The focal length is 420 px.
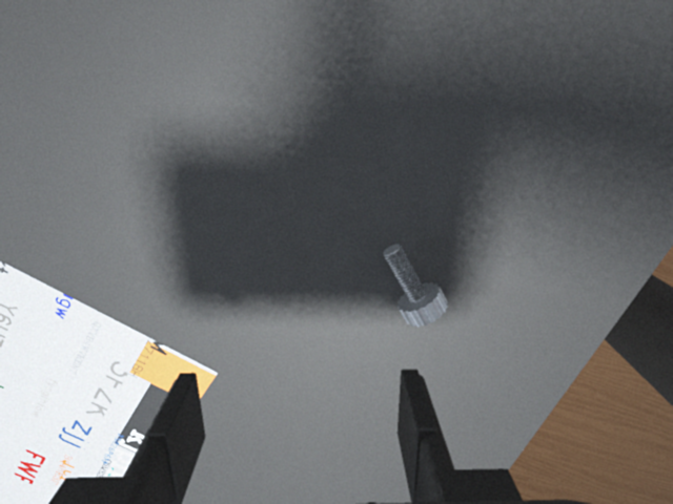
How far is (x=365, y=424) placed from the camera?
0.212 metres

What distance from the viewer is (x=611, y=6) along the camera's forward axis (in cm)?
14.3

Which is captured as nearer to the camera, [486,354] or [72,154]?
[72,154]

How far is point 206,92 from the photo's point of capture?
155 millimetres

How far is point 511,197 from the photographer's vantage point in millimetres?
167

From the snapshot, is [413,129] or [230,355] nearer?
[413,129]

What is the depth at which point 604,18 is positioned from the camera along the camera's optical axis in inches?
5.66

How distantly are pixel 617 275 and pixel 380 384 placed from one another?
115mm

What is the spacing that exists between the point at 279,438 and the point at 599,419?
1484 mm

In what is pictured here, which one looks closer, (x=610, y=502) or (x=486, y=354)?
(x=486, y=354)

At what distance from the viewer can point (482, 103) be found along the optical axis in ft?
0.507

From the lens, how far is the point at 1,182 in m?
0.168

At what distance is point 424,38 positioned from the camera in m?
0.147

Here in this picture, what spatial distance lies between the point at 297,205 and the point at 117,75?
0.262ft

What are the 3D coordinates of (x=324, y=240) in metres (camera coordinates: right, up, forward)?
(-0.005, 0.005, 0.175)

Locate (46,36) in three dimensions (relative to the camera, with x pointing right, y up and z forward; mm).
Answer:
(-102, 76, 148)

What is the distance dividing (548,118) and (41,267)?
215 millimetres
